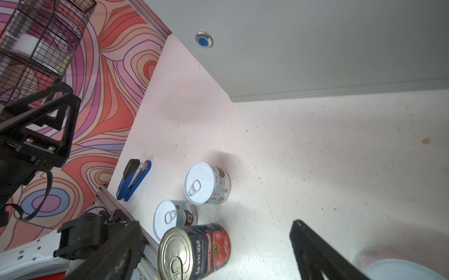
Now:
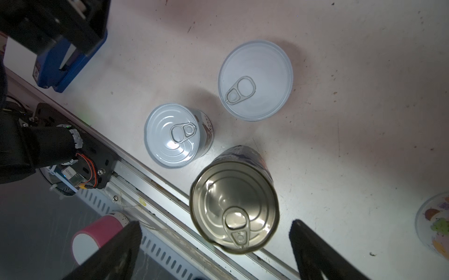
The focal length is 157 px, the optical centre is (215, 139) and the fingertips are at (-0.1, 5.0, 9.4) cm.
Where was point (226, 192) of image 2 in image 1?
[173, 248]
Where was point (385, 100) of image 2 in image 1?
[289, 177]
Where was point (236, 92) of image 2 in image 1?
[192, 189]
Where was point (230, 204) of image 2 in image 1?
[174, 256]
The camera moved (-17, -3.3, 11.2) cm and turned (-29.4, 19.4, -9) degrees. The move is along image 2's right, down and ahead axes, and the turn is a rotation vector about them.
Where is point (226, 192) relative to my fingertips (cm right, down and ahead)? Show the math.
Same point in image 1: (173, 248)
Lens distortion: small
Without the rotation = (173, 248) rotated by (29.4, -19.4, 9) degrees = (111, 150)
Parallax in x = 111 − 226 = -115 px
Pixels from centre = 111 − 215 = -104 px
Depth = (focal length × move right − pixels from centre × move ahead) / parallax = (157 × (-17) − (-104) × 11.2) / (-115) = (-2669 − (-1164.8)) / (-115) = -1504.2 / (-115) = 13.1 cm
Right of the camera ≈ 0.9 cm
Down from the camera ≈ 4.1 cm
Offset = (right, down, depth) − fingertips = (0.9, 4.1, 13.1) − (-0.1, 5.0, 9.4) = (1.0, -0.9, 3.7) cm
If I closed now, would that point be between the fingertips? no
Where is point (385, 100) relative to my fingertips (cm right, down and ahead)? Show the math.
Same point in image 1: (289, 177)
Lens distortion: small
Without the rotation = (289, 177) rotated by (29.4, -19.4, 9) degrees = (230, 101)
Parallax in x = 230 − 385 = -155 px
Pixels from centre = 230 − 215 = 15 px
Depth = (focal length × move right − pixels from centre × move ahead) / parallax = (157 × (-17) − 15 × 11.2) / (-155) = (-2669 − 168) / (-155) = -2837 / (-155) = 18.3 cm
Right of the camera ≈ 19.9 cm
Down from the camera ≈ -4.2 cm
Offset = (right, down, depth) − fingertips = (19.9, -4.2, 18.3) − (-0.1, 5.0, 9.4) = (20.0, -9.2, 8.9) cm
If I closed now, would that point be between the fingertips? no
